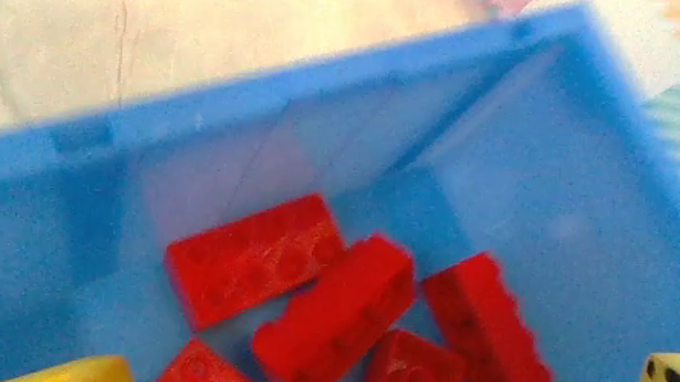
the red bricks distance from lens ... 8 inches
